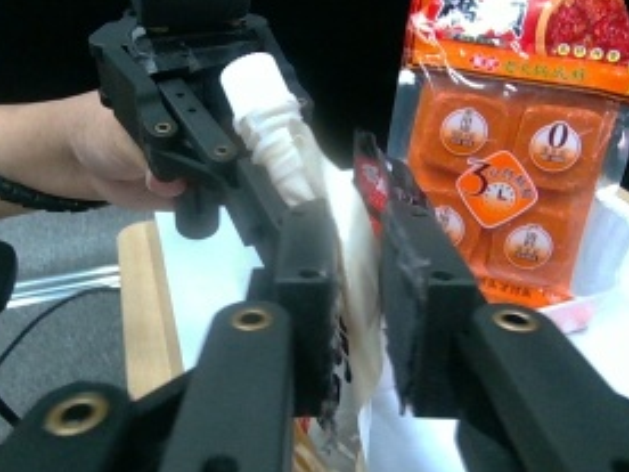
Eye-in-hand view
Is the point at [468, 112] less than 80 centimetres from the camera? Yes
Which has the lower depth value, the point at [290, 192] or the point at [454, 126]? The point at [290, 192]
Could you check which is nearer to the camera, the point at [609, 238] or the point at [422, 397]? The point at [422, 397]
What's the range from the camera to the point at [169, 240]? 48.7 centimetres
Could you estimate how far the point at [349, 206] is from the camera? 11.3 centimetres
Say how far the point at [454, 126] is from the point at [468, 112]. 1.4 centimetres
